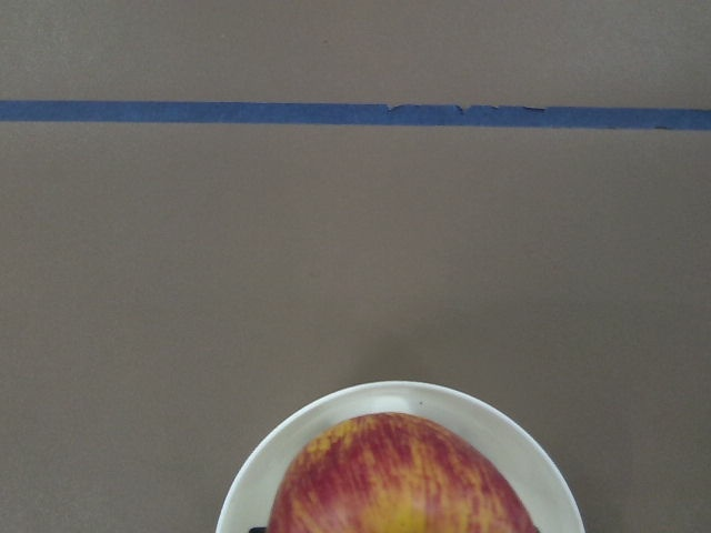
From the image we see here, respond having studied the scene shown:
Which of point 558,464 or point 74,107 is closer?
point 558,464

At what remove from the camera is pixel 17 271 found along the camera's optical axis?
22.9 cm

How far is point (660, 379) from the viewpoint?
21.6 cm

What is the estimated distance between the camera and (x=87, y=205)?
23.1 centimetres

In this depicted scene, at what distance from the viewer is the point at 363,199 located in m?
0.23

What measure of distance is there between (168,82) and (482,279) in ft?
0.55

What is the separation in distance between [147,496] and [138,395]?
4.2 centimetres

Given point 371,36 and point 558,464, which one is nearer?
point 558,464

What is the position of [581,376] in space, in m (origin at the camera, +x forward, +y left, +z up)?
(0.217, -0.095, -0.046)

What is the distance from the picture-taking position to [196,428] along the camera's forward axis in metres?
0.22

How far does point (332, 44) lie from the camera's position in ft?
0.77

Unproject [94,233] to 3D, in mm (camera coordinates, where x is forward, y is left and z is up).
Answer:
(229, 116, 16)

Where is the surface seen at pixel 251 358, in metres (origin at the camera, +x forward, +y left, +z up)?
(0.222, 0.045, -0.038)

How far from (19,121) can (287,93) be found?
0.12 m

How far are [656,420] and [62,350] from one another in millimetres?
254

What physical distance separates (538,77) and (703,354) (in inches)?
5.48

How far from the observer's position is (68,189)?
232 mm

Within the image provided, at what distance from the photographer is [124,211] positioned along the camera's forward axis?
0.755 ft

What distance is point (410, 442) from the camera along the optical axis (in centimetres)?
15.8

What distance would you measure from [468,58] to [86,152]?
0.584 ft

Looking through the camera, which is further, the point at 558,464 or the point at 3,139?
the point at 3,139
